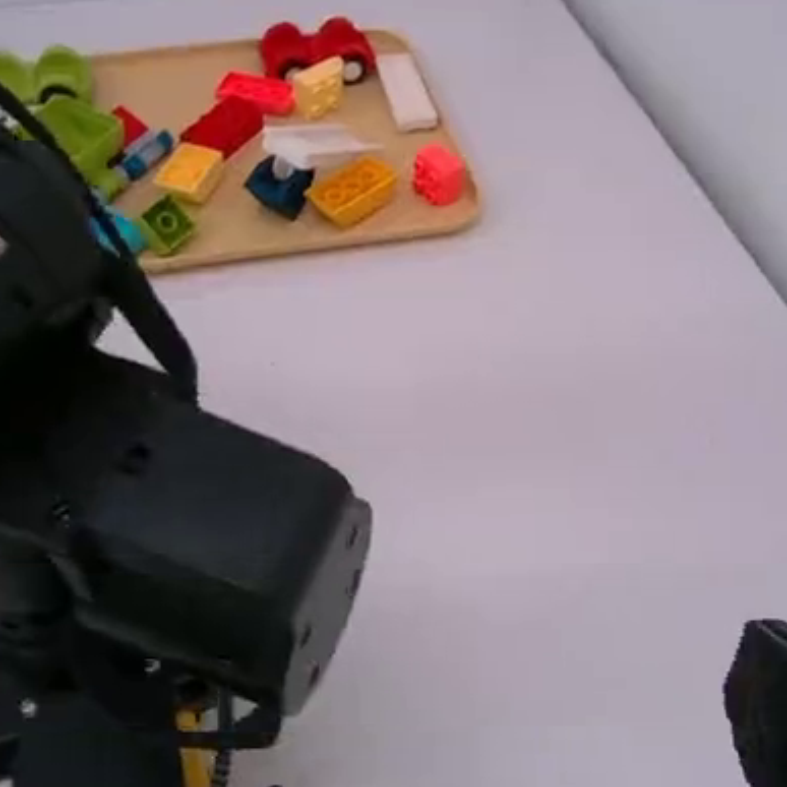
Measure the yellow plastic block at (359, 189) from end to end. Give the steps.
Actual size ≈ 5.9 cm
Endpoints: (322, 211), (391, 171)
Size in the image = √((391 - 322)² + (211 - 171)²) = 80 px
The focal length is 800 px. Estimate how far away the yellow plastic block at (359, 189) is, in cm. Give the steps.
Distance = focal length · actual size / size in the image = 800 · 5.9 / 80 = 59.0 cm
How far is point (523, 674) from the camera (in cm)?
38.8
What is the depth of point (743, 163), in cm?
60.0
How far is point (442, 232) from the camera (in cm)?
57.2
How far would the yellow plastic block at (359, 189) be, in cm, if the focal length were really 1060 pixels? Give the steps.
Distance = focal length · actual size / size in the image = 1060 · 5.9 / 80 = 78.2 cm
